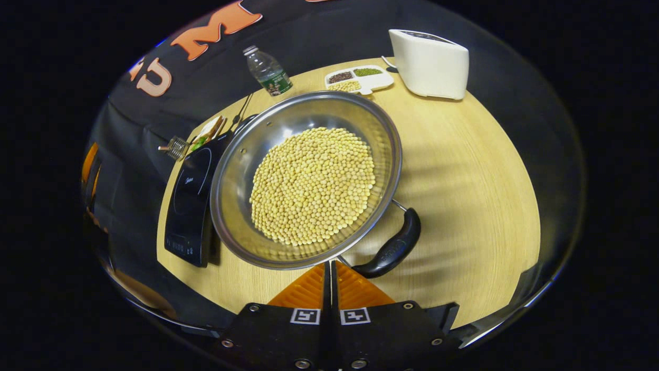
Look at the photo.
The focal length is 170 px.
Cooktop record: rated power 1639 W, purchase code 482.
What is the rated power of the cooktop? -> 1639 W
What is the Euclidean distance between the black induction cooktop seen at 189,205 and the wooden table seen at 464,197? -> approximately 47.4 cm
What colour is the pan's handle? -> The pan's handle is black.
From this vantage point, how far off is the steel pot seen at 236,170? -> approximately 25.2 cm
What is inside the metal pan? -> A layer of pale yellow beans is inside the pan.
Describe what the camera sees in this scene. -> A wide-angle view shows a metal pan holding many pale yellow beans above a light wooden table. Around it are a black cooktop, a clear bottle, a divided white dish and a white appliance. The gripper's orange fingers are at the bottom of the view, and large orange letters are on the dark background.
Estimate the camera's range to the wooden table seen at 464,197. -> approximately 16.3 cm
